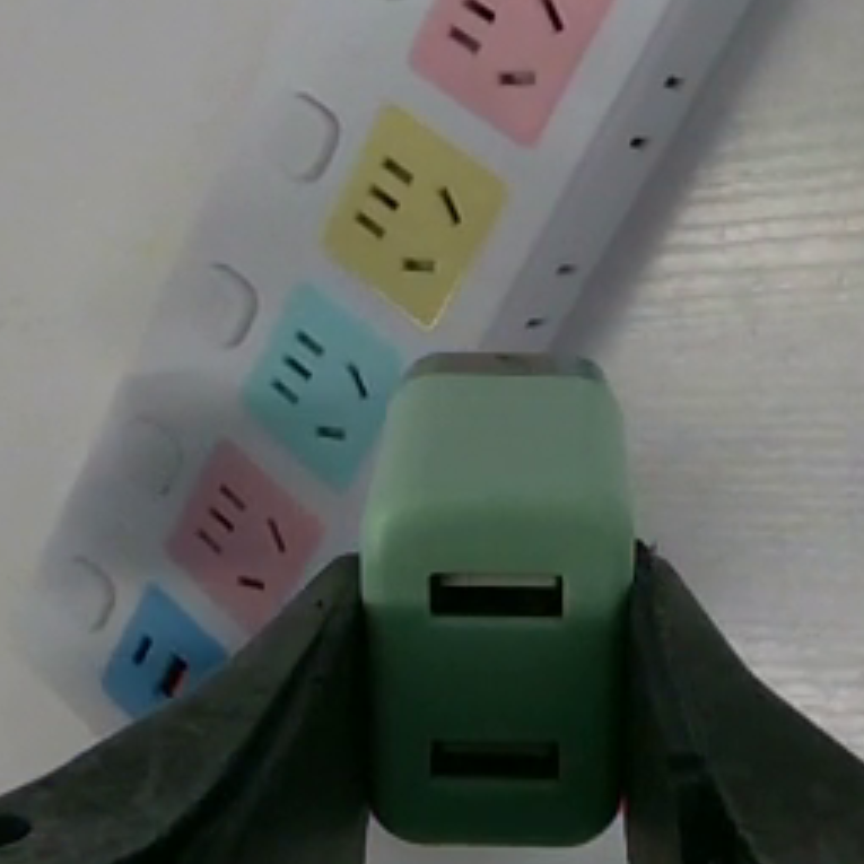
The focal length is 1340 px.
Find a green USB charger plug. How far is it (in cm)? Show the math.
Location: (503, 503)
Endpoints: (362, 594), (623, 605)
Size in the image = √((623 - 362)² + (605 - 594)²) = 261 px
Real size ≈ 2.5 cm
Distance from the camera = focal length × real size / size in the image = 1340 × 2.5 / 261 = 12.8 cm
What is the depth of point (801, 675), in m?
0.267
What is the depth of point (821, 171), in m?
0.254
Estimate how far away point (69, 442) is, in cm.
35.8
